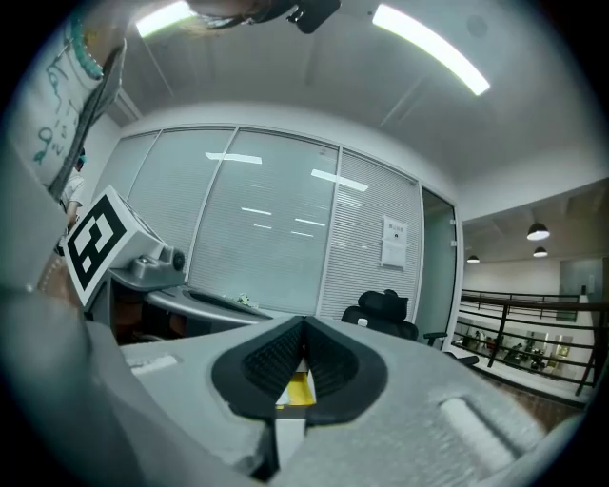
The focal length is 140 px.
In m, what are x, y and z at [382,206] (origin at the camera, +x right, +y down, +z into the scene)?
(0.793, -0.393, 1.373)

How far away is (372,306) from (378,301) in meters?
0.052

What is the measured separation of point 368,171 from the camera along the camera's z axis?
4.621 feet

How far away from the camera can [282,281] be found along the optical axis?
1120mm

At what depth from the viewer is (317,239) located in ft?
3.963

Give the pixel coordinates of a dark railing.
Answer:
(522,329)

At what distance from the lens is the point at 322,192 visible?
126.8 centimetres

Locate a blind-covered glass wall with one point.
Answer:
[257, 238]

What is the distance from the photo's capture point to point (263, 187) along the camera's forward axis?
3.879ft

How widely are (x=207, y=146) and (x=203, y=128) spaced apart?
1.055ft

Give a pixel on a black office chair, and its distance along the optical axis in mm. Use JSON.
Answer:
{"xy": [384, 310], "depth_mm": 816}

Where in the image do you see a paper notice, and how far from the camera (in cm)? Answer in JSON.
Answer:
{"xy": [393, 240], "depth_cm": 133.1}

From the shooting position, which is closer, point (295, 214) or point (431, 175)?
point (295, 214)

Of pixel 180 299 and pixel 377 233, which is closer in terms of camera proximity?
pixel 180 299

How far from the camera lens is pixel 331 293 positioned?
3.851 ft

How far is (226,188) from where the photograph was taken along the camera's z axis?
1.128 meters

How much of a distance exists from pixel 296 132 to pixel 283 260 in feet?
4.301

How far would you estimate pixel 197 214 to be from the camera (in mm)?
1057

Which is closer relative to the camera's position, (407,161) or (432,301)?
(407,161)

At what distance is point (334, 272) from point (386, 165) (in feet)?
4.557

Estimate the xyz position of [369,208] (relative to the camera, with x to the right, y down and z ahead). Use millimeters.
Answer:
(633, -356, 1341)
